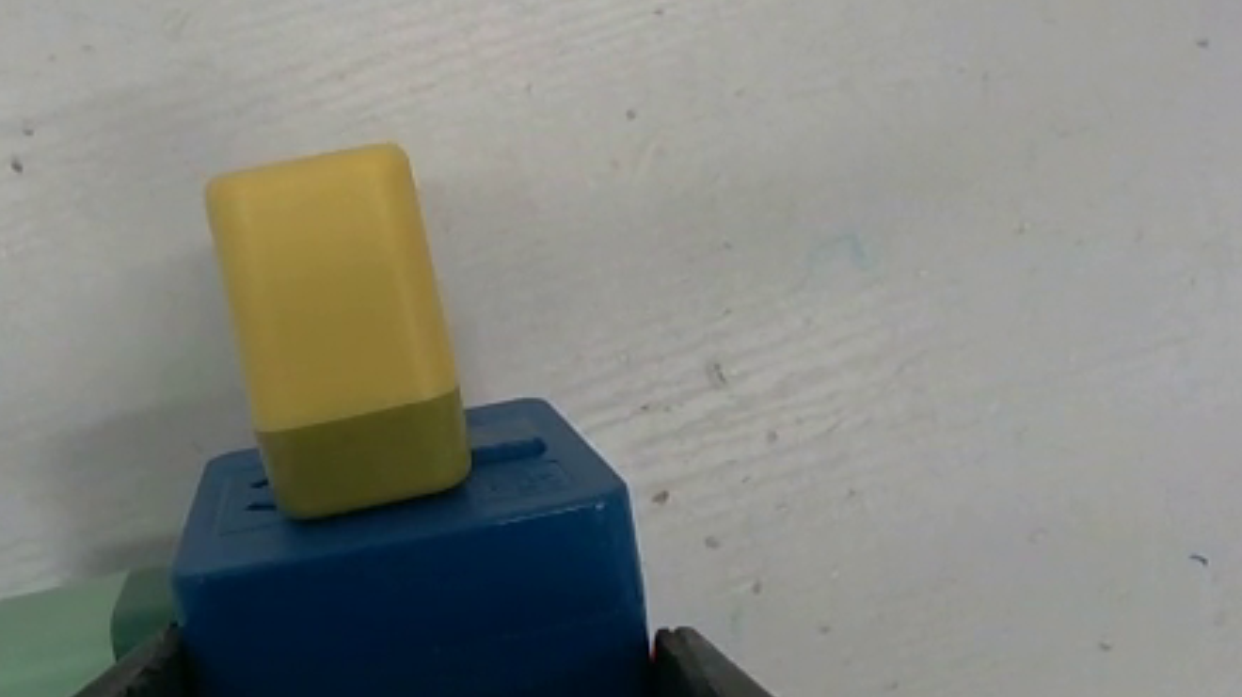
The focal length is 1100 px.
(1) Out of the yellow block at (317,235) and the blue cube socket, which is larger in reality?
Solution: The blue cube socket.
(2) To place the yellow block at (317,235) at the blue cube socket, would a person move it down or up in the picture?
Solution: Down.
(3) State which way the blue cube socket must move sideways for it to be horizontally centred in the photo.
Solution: Right.
